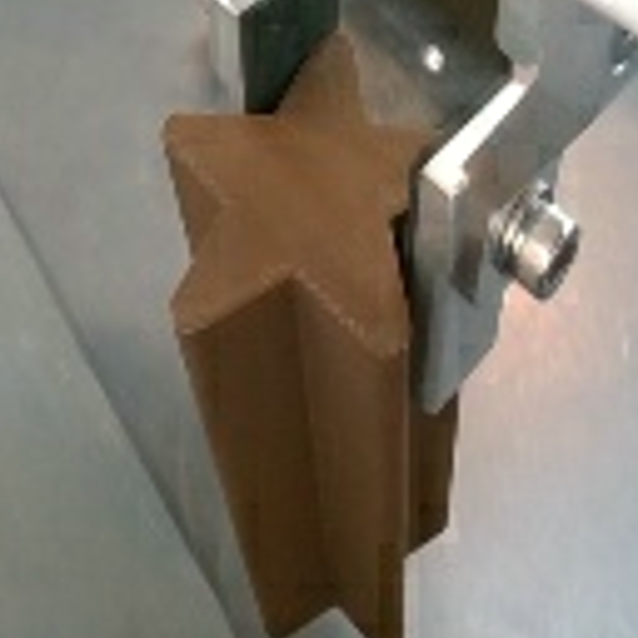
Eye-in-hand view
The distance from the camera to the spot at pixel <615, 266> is 0.32m.
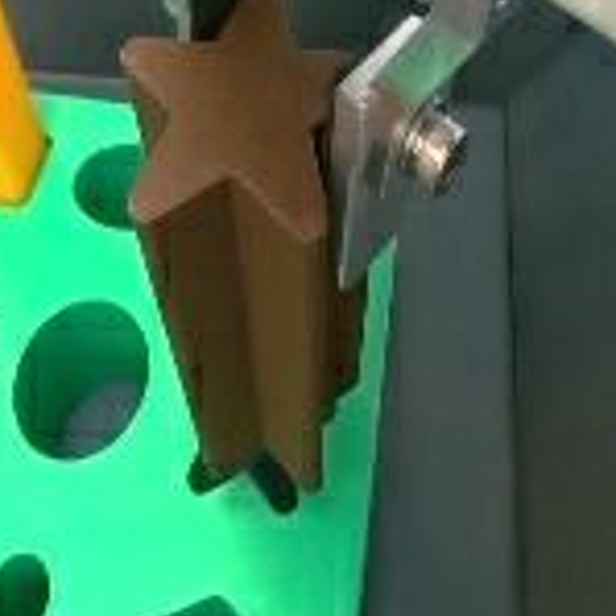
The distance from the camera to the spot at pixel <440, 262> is 0.32m.
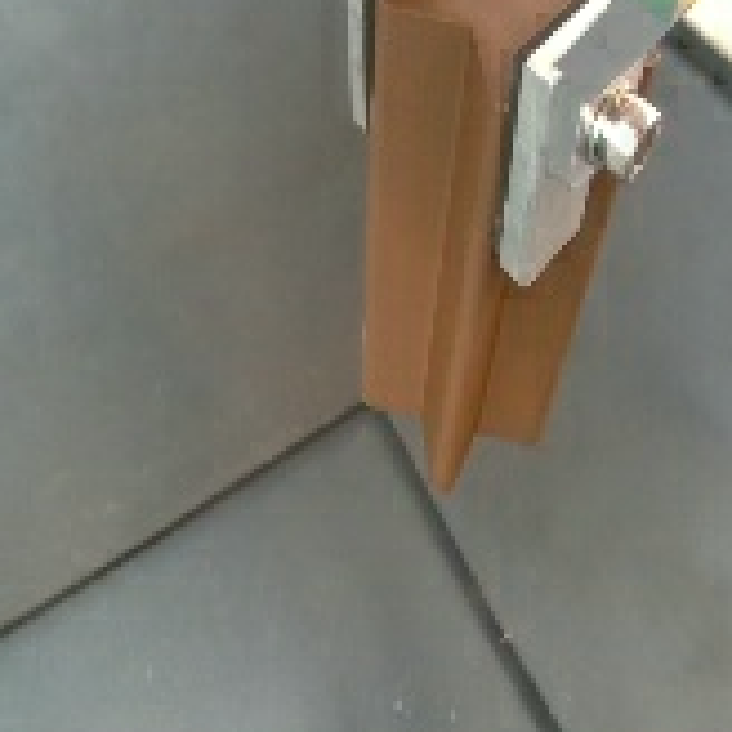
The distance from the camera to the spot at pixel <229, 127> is 0.34m.
